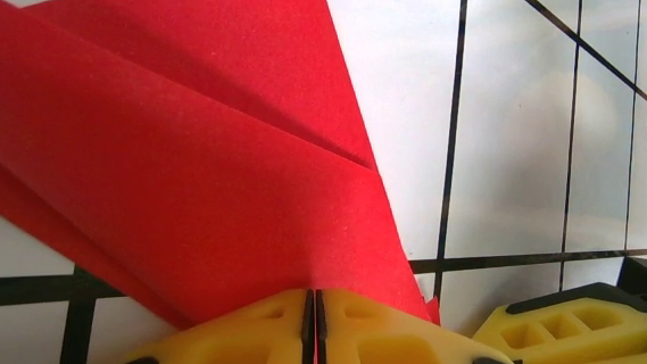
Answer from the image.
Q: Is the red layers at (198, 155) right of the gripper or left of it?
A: left
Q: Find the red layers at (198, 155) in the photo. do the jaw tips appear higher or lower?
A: lower
